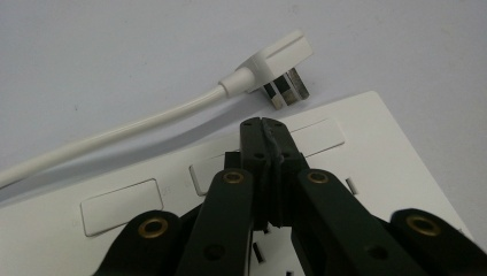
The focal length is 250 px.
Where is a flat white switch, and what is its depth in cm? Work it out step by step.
Pixel: (315, 137)
Edges: (313, 124), (323, 150)
Size in pixels = √((323 - 313)² + (150 - 124)²) = 28 px
True size ≈ 1.3 cm
Depth = focal length × true size / size in pixels = 250 × 1.3 / 28 = 11.6 cm
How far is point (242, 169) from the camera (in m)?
0.08
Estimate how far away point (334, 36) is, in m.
0.18
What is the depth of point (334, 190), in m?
0.07
